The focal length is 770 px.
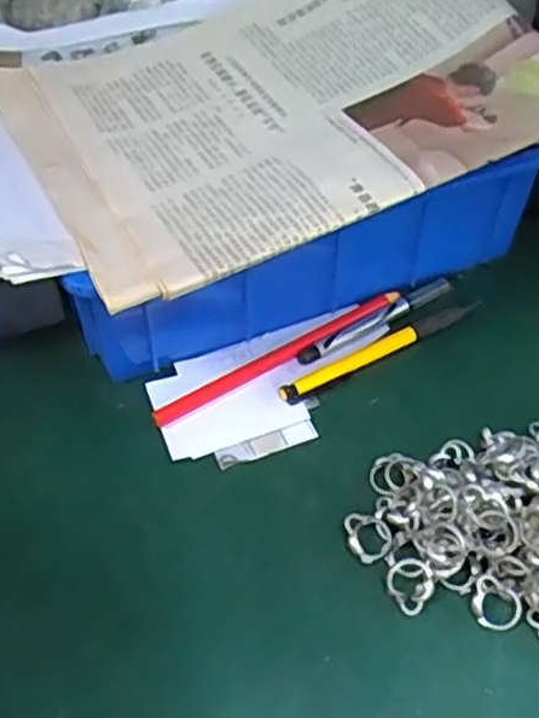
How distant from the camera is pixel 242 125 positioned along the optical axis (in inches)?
16.06

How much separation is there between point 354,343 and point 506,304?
103 mm

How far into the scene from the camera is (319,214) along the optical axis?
353 mm

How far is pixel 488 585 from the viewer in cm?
34.0

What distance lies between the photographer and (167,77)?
0.438 meters

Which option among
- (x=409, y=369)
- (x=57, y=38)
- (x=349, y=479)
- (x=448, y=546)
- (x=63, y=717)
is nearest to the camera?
(x=63, y=717)

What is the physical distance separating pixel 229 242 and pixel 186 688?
7.63 inches

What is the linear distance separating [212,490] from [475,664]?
0.146m

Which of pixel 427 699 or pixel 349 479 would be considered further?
pixel 349 479

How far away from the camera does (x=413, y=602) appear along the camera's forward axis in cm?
33.8

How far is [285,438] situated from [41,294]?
0.516 ft

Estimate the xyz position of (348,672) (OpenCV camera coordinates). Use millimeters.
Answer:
(33, 132, 322)

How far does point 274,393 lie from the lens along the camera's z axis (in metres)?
0.415

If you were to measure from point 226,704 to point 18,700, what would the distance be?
0.269ft

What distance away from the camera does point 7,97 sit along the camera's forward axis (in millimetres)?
422

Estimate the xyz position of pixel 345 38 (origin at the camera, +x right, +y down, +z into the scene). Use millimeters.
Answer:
(43, -184, 438)

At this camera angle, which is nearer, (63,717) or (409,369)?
(63,717)

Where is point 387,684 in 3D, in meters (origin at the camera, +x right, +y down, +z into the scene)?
(0.049, 0.137, 0.320)

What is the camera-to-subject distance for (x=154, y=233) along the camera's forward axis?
0.355 metres

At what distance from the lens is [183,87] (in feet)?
1.407

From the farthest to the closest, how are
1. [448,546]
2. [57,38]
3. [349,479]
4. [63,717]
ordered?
[57,38] > [349,479] > [448,546] > [63,717]

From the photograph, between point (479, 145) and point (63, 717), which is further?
point (479, 145)

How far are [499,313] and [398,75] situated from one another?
150mm
